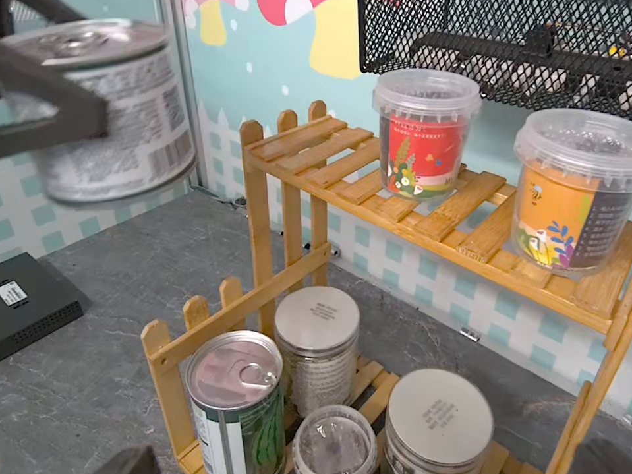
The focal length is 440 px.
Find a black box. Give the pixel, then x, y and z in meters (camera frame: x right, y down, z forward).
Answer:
[14, 304], at (-0.380, 0.079, 0.615)

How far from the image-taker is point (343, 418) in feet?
1.308

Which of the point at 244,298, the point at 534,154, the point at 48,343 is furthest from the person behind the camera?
the point at 48,343

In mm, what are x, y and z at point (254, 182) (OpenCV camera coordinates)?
(-50, -44, 384)

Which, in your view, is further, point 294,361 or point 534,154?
point 294,361

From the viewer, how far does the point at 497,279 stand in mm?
244

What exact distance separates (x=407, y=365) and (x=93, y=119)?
0.451 metres

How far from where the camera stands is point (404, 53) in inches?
14.73

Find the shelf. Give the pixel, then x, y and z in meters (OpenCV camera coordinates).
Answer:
(316, 153), at (0.002, -0.063, 0.356)

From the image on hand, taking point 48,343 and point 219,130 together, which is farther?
point 219,130

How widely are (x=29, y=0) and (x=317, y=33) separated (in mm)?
434

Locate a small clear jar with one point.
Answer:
(334, 447)

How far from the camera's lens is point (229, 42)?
0.749 meters

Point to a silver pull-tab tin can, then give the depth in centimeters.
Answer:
[137,132], 20.6 centimeters

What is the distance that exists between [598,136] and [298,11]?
510 mm

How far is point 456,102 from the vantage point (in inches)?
10.19

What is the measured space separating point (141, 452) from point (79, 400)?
494 millimetres

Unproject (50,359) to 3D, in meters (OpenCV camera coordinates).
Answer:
(-0.312, 0.135, 0.571)

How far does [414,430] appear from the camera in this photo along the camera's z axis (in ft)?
1.108

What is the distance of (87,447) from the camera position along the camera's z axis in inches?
18.82

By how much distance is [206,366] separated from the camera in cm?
37.1
